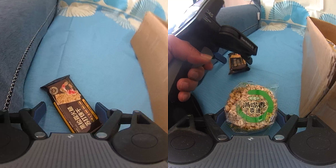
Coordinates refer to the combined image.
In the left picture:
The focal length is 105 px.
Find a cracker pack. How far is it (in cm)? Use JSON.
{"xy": [71, 104], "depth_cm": 14.7}
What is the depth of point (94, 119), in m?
0.14
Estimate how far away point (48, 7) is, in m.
0.25
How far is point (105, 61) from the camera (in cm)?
22.8
